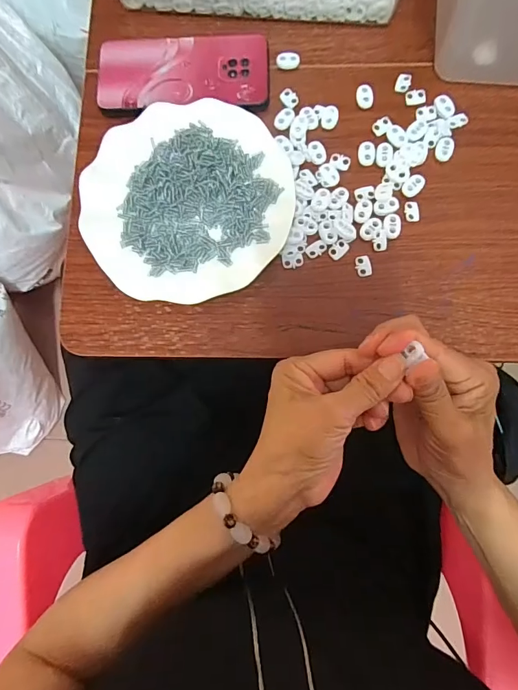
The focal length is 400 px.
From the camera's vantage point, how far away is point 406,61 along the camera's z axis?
0.390 meters

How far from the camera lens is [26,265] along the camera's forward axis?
0.719 meters

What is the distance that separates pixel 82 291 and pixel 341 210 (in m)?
0.248

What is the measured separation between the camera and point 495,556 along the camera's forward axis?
28.8cm

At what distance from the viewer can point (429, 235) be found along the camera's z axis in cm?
36.3

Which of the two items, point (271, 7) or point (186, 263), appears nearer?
point (186, 263)

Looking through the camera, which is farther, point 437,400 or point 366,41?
point 366,41

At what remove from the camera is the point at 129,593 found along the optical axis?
260mm

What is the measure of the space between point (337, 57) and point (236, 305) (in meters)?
0.271

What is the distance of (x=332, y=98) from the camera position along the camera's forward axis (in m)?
0.387

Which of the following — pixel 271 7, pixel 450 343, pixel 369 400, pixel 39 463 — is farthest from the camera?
pixel 39 463

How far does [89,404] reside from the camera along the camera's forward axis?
45.3cm

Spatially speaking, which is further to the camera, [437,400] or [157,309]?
[157,309]

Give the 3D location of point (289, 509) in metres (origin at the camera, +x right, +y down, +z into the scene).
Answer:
(0.019, 0.101, 0.248)

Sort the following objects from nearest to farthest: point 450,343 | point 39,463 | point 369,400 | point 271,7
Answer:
1. point 369,400
2. point 450,343
3. point 271,7
4. point 39,463

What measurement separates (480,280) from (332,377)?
0.184m

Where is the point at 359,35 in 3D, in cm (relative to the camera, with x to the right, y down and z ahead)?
(10.2, -31.4, 41.0)

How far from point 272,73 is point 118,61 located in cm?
15.0

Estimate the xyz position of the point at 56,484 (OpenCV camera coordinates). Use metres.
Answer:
(-0.241, 0.166, 0.481)

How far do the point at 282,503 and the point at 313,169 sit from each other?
0.291 m

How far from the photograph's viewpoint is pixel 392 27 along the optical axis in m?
0.406

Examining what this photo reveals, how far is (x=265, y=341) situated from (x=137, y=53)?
309 mm

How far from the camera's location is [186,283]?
34.8 cm
